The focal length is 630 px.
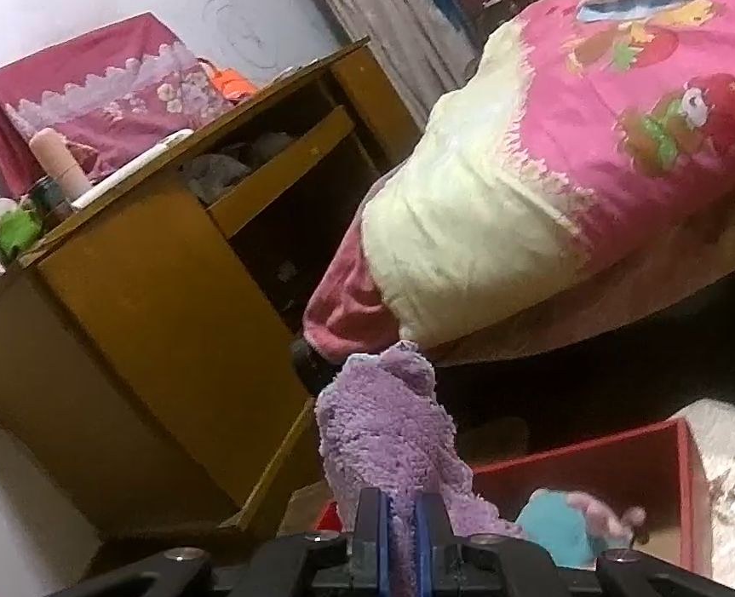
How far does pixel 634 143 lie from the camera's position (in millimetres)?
429

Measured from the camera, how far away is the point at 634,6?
76.0 centimetres

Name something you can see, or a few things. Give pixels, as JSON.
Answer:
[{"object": "purple fluffy cloth", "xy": [389, 423]}]

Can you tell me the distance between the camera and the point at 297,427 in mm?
1089

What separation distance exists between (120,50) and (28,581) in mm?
1293

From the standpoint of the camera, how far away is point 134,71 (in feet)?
5.011

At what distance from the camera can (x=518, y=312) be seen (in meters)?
0.516

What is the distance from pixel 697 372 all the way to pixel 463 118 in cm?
39.2

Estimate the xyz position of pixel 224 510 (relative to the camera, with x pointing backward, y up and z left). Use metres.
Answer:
(-0.946, -0.329, 0.228)

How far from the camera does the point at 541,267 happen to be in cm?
47.0

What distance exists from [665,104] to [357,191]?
4.197ft

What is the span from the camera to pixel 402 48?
2.659 metres

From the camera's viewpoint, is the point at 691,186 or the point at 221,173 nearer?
the point at 691,186

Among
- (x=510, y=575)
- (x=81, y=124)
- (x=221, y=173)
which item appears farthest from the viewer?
(x=81, y=124)

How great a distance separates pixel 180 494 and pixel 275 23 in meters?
2.076

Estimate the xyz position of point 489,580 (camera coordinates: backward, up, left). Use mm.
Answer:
(-89, -43, -18)

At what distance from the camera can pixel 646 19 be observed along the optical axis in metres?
0.477

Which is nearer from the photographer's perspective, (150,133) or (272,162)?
(272,162)
